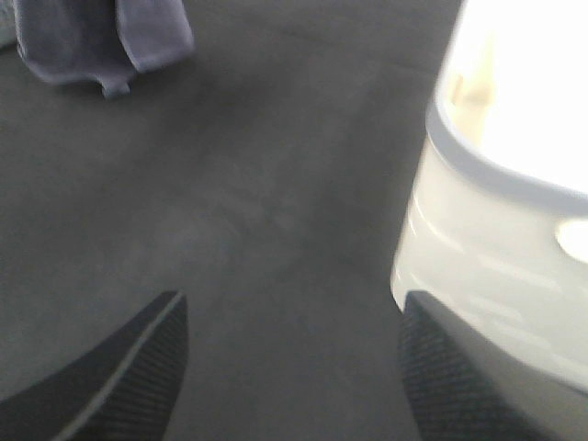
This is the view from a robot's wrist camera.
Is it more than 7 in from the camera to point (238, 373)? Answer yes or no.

yes

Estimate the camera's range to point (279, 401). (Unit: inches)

The z-distance from the camera to point (279, 401) is 11.7 in.

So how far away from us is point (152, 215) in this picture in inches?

The distance between the camera and point (152, 215) comes out to 15.0 in.

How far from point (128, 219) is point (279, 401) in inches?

Point (279, 401) and point (128, 219) are 7.4 in apart.

